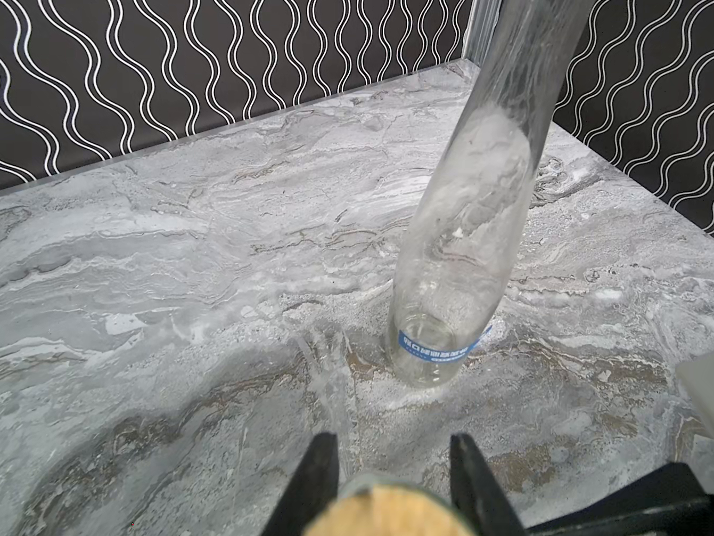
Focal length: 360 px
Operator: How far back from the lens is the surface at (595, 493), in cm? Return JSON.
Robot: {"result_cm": 27}
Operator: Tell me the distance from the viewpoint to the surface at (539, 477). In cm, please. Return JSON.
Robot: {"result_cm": 28}
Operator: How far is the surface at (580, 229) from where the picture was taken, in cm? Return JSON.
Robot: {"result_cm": 43}
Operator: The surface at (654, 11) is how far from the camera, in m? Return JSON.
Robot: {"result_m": 0.42}
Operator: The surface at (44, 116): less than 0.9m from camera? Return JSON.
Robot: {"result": true}
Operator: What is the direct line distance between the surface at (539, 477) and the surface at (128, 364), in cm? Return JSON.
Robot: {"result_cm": 36}
